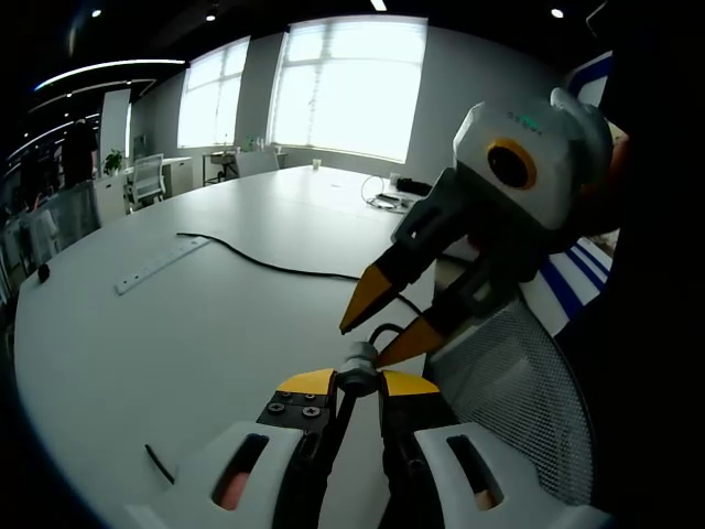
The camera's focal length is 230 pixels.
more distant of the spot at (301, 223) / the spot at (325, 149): spot at (325, 149)
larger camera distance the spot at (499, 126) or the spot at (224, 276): spot at (224, 276)
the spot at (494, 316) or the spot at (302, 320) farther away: spot at (302, 320)
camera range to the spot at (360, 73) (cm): 186.7
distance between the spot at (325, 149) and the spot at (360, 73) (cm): 99.2
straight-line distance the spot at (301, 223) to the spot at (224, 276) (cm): 35.2
